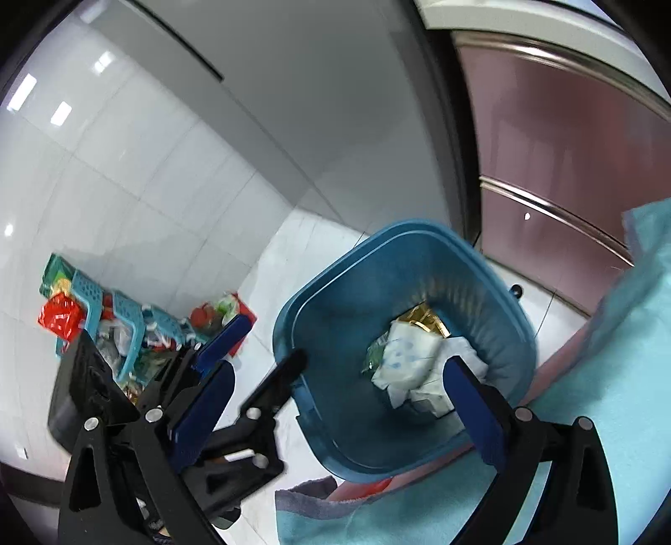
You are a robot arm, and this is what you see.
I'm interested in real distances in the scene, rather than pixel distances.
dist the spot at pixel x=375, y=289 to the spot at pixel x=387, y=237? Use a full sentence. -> A straight line from the spot at pixel x=375, y=289 to the spot at pixel x=387, y=237 would be 0.08 m long.
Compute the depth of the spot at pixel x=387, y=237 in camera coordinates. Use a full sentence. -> In this image, the depth of the spot at pixel x=387, y=237 is roughly 0.24 m.
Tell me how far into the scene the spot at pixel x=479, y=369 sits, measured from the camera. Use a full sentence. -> The distance from the camera to the spot at pixel x=479, y=369 is 0.26 m.
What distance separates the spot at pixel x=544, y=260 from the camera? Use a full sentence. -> The z-distance from the camera to the spot at pixel x=544, y=260 is 0.51 m.
